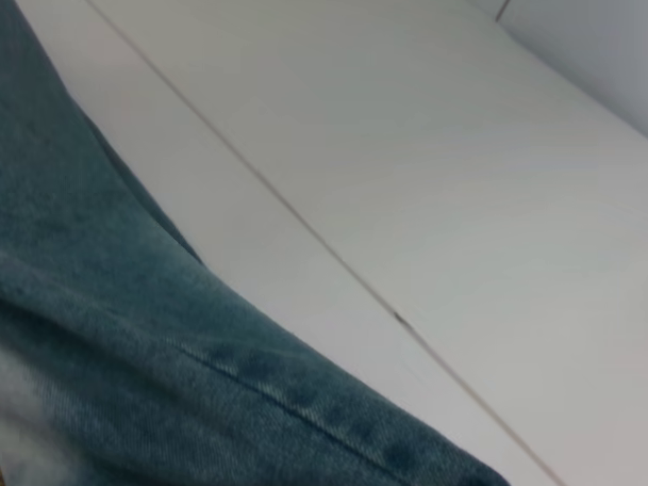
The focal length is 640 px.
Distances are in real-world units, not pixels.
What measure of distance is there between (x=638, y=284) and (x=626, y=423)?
16.7 centimetres

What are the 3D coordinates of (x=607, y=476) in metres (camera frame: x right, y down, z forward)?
(0.152, 0.126, 0.348)

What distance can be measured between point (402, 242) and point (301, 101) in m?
0.168

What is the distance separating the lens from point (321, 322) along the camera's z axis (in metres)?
0.355

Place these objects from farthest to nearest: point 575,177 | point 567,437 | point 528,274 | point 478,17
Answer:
1. point 478,17
2. point 575,177
3. point 528,274
4. point 567,437

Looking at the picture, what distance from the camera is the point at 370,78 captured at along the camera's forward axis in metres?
0.622

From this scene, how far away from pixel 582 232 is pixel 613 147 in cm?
22.4

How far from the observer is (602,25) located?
789 millimetres

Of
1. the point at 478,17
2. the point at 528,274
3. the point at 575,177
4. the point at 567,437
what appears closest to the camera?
the point at 567,437

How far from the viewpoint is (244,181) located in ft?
1.397

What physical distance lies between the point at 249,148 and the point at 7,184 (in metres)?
0.163

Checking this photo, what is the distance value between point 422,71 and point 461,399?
0.424m

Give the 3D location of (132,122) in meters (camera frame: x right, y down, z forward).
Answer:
(-0.127, -0.080, 0.432)

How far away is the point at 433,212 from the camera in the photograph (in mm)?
482

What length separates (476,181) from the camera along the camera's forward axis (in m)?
0.543

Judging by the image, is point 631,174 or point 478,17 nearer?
point 631,174

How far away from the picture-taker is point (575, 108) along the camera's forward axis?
767 mm

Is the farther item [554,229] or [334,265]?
[554,229]

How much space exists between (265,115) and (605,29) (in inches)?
20.03

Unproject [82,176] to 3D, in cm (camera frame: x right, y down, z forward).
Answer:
(-13.8, -3.8, 37.3)

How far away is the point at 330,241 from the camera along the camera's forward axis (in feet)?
1.348

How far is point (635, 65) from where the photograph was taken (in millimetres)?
770
